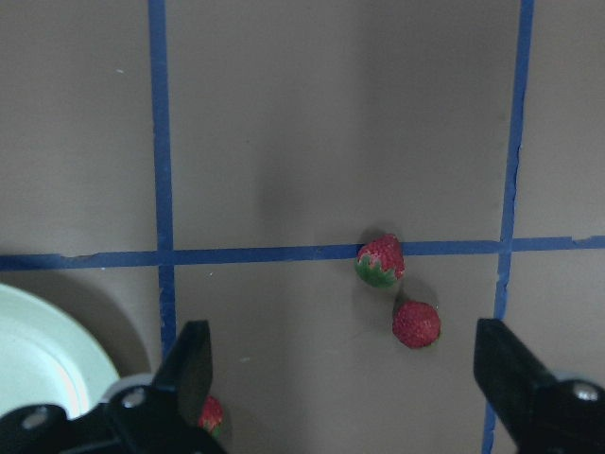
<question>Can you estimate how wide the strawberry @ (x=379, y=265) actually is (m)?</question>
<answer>Roughly 0.031m.</answer>
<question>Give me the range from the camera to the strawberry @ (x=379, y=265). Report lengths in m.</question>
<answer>I'd estimate 0.281m.</answer>
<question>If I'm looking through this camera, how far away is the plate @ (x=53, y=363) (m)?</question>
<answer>Approximately 0.280m.</answer>
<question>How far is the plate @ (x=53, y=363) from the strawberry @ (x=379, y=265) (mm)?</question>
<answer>They're about 217mm apart.</answer>
